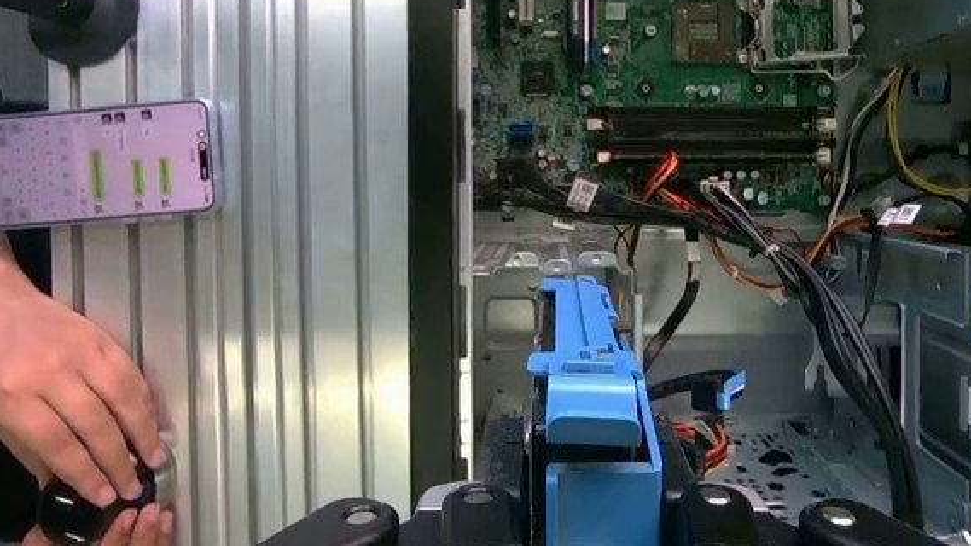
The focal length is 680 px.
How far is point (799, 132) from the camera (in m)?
0.437
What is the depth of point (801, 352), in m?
0.463
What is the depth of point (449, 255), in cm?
28.9
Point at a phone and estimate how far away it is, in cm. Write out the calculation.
Pixel: (130, 159)
Endpoints: (100, 107), (109, 220)
Span in pixels = sqrt((109 - 100)^2 + (220 - 107)^2) = 113 px
Real span ≈ 7.6 cm
Depth = focal length * real span / span in pixels = 680 * 7.6 / 113 = 45.7 cm
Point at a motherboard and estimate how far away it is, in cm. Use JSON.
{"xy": [662, 12], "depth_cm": 44.6}
